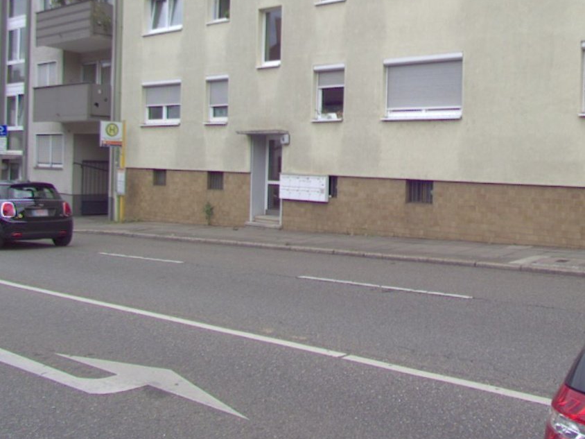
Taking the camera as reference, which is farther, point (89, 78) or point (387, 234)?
point (89, 78)

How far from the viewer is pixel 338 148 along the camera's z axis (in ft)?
55.9

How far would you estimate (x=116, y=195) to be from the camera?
947 inches

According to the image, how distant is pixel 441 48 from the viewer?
1463cm

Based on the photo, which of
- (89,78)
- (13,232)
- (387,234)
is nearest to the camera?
(13,232)

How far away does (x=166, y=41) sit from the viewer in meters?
22.3

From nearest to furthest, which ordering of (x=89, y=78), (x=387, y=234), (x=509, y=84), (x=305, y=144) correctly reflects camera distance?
(x=509, y=84), (x=387, y=234), (x=305, y=144), (x=89, y=78)

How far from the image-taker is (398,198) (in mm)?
15772

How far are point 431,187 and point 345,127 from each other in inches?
111

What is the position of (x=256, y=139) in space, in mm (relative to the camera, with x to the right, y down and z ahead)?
(-965, -2184, 19509)

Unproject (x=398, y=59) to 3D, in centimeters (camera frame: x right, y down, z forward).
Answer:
(243, -355, 1555)

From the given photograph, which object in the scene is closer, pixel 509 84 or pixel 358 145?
pixel 509 84

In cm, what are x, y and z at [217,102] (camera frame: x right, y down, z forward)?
(-215, -336, 2070)

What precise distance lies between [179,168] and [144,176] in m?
2.13

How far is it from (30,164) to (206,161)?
11.8 m

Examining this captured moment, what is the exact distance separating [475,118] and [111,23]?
15.1 metres

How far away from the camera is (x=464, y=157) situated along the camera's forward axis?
14.4 m

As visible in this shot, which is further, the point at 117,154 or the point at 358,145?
the point at 117,154

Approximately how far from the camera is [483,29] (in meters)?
13.8

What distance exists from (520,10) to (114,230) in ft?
44.9

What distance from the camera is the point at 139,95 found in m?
23.5

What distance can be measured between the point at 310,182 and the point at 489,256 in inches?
246

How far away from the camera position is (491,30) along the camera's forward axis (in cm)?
1370
